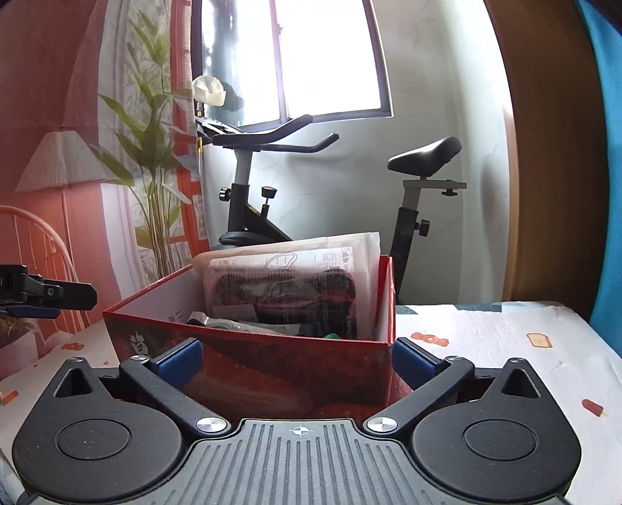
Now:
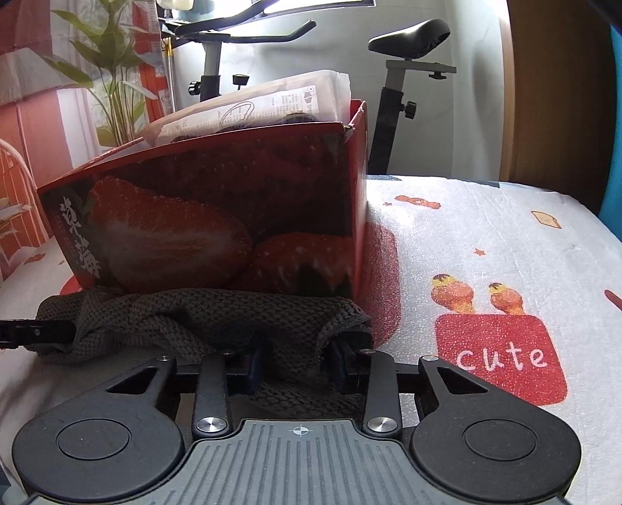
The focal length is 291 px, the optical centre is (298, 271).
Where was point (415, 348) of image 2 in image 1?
hidden
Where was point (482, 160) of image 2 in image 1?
[488, 273]
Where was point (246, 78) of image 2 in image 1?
[274, 191]
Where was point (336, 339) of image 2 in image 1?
hidden
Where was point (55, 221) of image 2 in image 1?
[120, 344]
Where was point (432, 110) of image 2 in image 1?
[443, 221]
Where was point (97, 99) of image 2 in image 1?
[137, 198]
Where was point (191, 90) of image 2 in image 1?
[222, 196]
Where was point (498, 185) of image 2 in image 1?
[501, 308]
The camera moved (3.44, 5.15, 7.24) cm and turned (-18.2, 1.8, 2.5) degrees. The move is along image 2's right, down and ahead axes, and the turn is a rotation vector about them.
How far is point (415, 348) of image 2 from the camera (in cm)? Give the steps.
In image 1: hidden, so can't triangulate
Depth: about 16.4 cm
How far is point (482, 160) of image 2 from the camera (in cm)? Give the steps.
In image 1: (488, 273)
Lens distortion: too large to triangulate
Depth: about 60.7 cm
